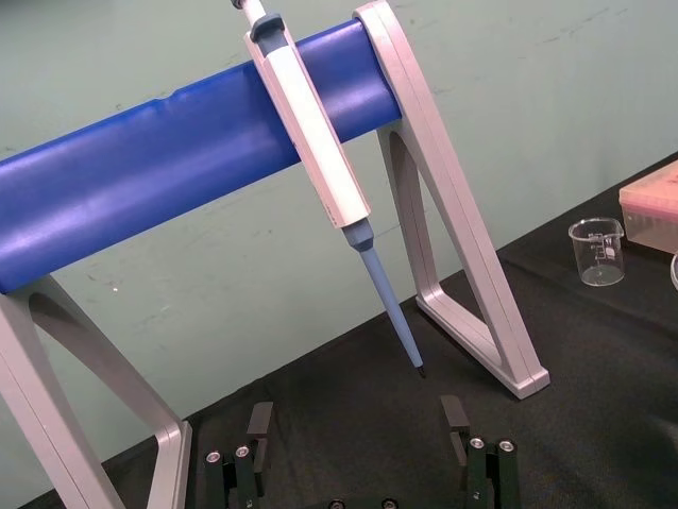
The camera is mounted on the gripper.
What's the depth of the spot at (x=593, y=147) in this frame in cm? The depth is 82.1 cm.
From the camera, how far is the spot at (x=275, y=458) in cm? Approximately 31.5 cm.
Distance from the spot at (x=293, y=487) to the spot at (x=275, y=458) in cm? 3.4 cm or so.
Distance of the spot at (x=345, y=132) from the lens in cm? Maybe 26.1 cm.
